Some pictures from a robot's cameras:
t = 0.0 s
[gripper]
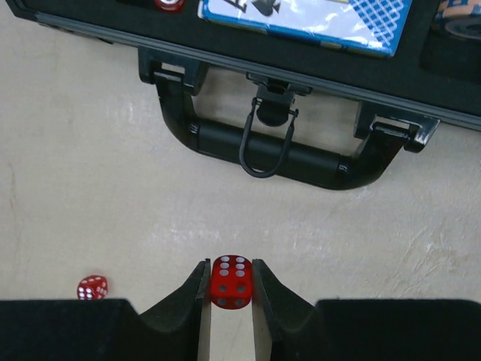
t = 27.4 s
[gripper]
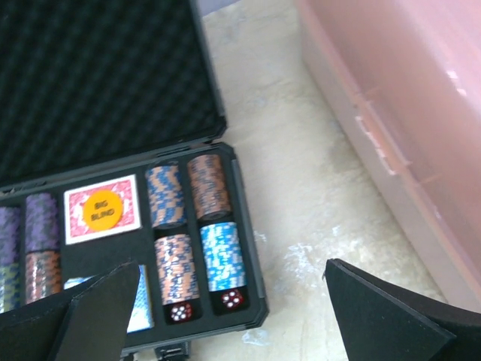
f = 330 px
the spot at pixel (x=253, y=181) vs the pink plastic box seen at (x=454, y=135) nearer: The pink plastic box seen at (x=454, y=135).
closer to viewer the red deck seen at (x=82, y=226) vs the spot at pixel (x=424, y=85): The spot at pixel (x=424, y=85).
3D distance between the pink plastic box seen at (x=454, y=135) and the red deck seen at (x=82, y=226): 0.375 m.
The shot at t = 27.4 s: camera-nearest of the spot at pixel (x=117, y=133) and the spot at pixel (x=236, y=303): The spot at pixel (x=236, y=303).
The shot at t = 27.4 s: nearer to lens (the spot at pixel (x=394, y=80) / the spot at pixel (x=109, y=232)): The spot at pixel (x=394, y=80).
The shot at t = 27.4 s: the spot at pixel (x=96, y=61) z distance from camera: 0.356 m.
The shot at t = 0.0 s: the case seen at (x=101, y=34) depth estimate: 0.175 m.
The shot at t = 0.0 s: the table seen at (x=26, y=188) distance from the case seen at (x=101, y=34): 0.166 m.
